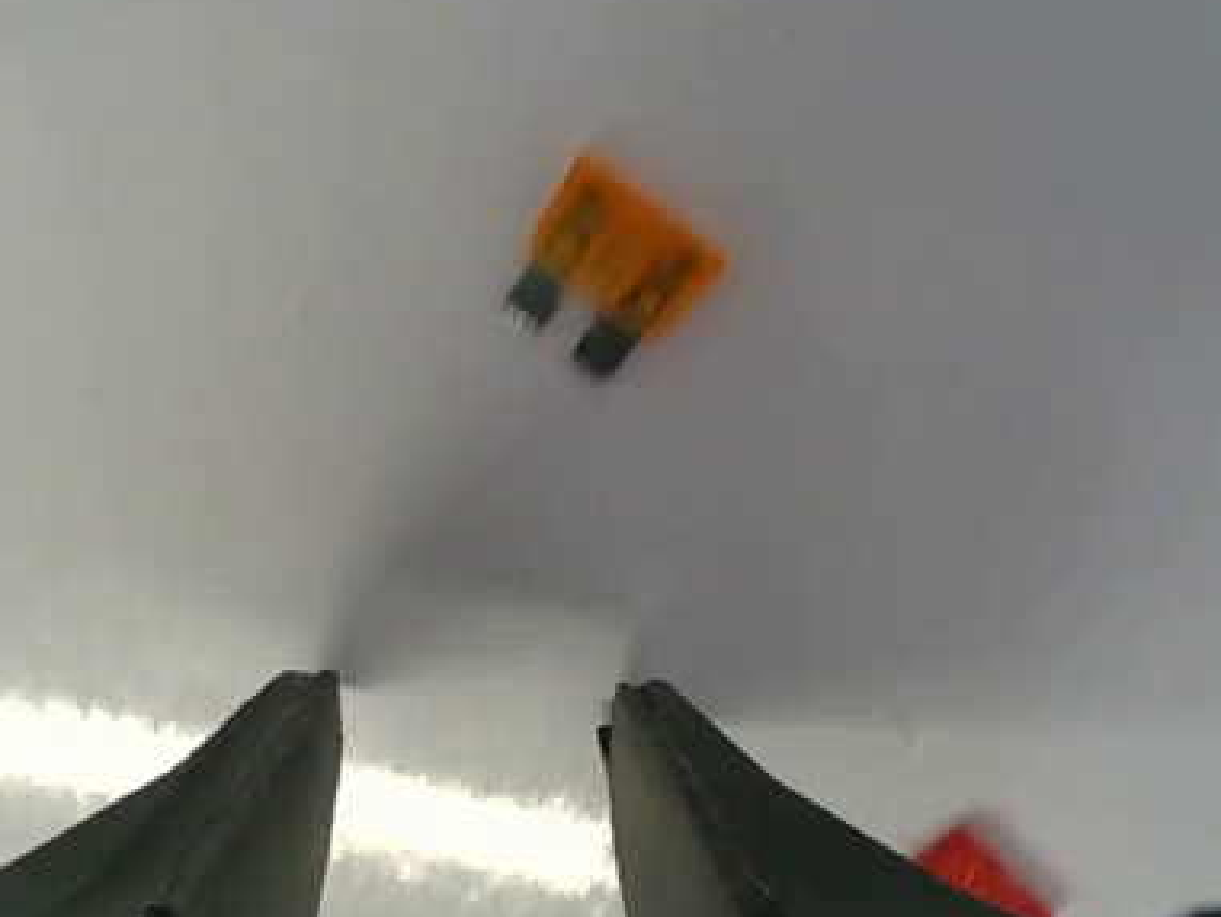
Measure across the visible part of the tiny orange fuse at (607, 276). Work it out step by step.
Physical span ≈ 1.8 cm
Edges: (537, 230), (676, 322)
Span in the image = √((676 - 537)² + (322 - 230)²) = 167 px
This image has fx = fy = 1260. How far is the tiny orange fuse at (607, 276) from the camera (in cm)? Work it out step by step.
Depth = focal length · physical span / span in the image = 1260 · 1.8 / 167 = 13.6 cm
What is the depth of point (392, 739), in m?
0.158
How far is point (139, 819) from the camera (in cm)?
9.5
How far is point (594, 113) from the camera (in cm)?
12.8
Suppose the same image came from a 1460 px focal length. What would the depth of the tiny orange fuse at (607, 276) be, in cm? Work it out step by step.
Depth = focal length · physical span / span in the image = 1460 · 1.8 / 167 = 15.7 cm
